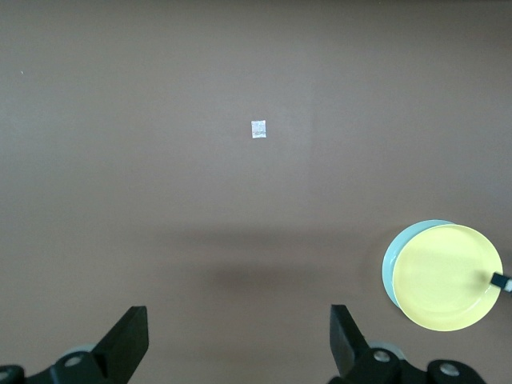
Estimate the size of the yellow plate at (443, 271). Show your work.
Real span ≈ 18.3 cm
Edge pixels: (447, 225), (447, 330)
Apparent span = 330 - 225 = 105 px
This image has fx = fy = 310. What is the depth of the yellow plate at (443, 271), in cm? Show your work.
Depth = focal length · real span / apparent span = 310 · 18.3 / 105 = 54.0 cm
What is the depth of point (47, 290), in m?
0.570
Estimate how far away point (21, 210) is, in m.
0.559
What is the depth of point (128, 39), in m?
0.531
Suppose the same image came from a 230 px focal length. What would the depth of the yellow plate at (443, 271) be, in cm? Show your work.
Depth = focal length · real span / apparent span = 230 · 18.3 / 105 = 40.1 cm
